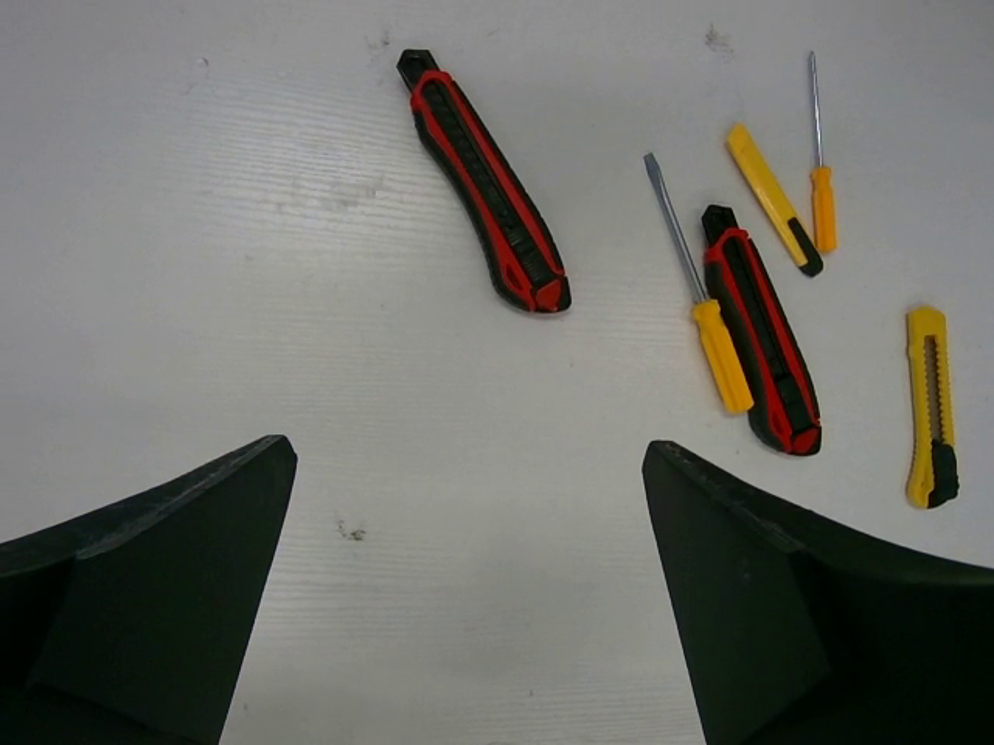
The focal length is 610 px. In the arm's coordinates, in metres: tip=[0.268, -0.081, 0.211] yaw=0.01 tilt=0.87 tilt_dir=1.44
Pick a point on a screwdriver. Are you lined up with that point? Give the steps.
Screwdriver: at (726, 368)
Going straight down, the gripper lands at: (426, 403)
Error right in the image ≈ 0.171 m
Error up in the image ≈ 0.020 m
Image right, in the arm's axes = (cos(yaw), sin(yaw)) = (cos(0.01), sin(0.01)) = (1.000, 0.010)
Image up, in the arm's axes = (-sin(yaw), cos(yaw)) = (-0.010, 1.000)
Move = error right × image right + error up × image up = 0.171 × (1.000, 0.010) + 0.020 × (-0.010, 1.000) = (0.171, 0.022) m
Goal = tip + move = (0.268, -0.081) + (0.171, 0.022) = (0.439, -0.059) m
Length of the move = √(0.171² + 0.022²) = 0.172 m
Lined up (within 0.02 m)? 0.172 ≥ 0.02, so no
